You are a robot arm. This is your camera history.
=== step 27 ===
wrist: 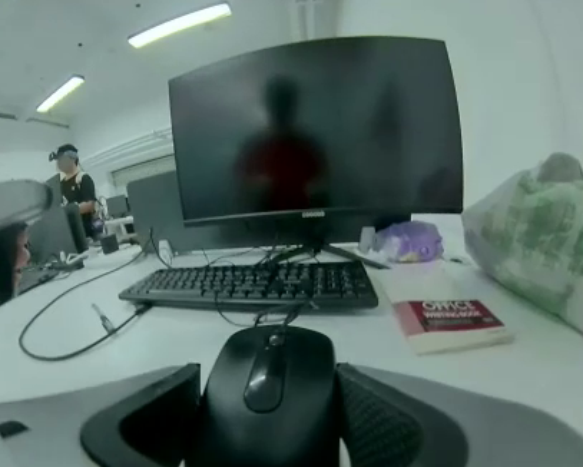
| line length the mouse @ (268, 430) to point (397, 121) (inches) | 19 |
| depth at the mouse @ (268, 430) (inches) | 3 |
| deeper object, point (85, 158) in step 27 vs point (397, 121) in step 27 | point (85, 158) in step 27 |
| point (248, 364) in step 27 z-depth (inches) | 4 |
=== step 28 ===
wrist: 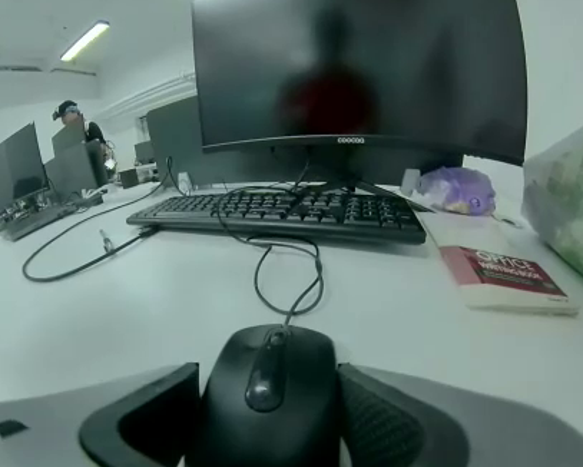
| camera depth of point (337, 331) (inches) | 5 |
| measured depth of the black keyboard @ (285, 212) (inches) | 11 |
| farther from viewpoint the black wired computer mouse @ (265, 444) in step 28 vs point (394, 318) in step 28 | point (394, 318) in step 28 |
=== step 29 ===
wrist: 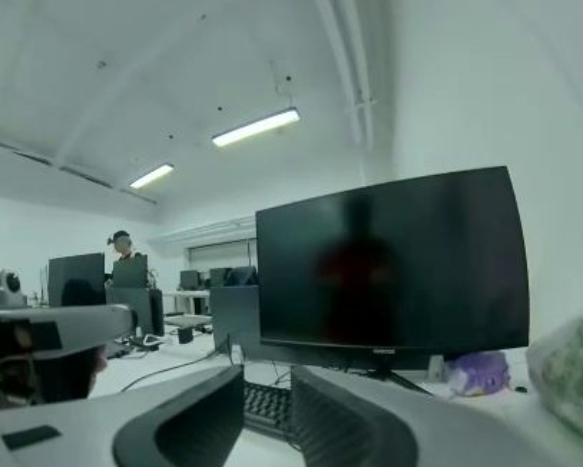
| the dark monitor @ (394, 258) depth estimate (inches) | 17 |
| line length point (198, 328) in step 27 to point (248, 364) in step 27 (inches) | 9 |
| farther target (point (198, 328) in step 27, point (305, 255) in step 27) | point (305, 255) in step 27 |
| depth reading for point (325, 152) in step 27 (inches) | 17 |
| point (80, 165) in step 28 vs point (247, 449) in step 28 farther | point (80, 165) in step 28 |
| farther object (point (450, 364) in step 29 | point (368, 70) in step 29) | point (368, 70) in step 29 |
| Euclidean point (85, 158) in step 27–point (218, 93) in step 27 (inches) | 207 |
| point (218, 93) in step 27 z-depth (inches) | 16 |
